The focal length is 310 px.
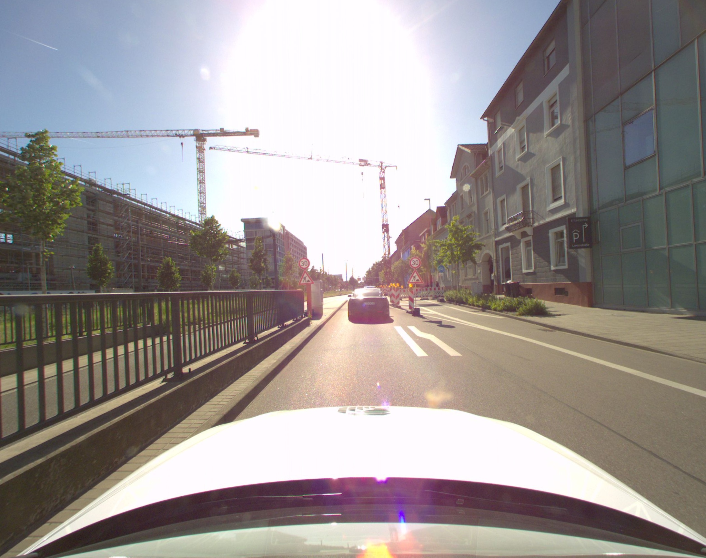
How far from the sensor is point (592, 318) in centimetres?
1142

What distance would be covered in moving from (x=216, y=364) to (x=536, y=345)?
290 inches

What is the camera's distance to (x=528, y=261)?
70.1ft

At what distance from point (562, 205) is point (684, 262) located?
7173 mm

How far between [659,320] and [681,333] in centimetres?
242

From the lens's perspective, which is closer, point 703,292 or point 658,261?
point 703,292

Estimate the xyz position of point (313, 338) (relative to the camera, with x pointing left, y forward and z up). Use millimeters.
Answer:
(1194, 9465, -1773)

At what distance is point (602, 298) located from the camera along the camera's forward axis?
14.7 metres

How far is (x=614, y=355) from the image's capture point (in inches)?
254

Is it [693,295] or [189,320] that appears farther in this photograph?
[693,295]

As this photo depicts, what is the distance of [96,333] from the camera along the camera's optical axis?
2.63 m

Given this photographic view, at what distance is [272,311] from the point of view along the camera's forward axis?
7.63 meters

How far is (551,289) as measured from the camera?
1831 cm

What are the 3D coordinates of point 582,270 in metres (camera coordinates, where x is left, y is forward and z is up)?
(-11.58, 15.54, 0.40)

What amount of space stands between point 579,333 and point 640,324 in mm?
2025

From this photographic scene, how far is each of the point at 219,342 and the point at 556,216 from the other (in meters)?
19.1

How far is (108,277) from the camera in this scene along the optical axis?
97.9 ft

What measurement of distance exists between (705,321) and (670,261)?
3111 mm

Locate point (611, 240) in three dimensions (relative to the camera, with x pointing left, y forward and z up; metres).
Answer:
(-11.76, 14.02, 1.70)

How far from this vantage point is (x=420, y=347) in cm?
786

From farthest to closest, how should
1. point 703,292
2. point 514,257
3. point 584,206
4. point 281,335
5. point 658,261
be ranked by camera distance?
point 514,257, point 584,206, point 658,261, point 703,292, point 281,335

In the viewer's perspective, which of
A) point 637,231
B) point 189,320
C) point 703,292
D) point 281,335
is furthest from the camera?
point 637,231
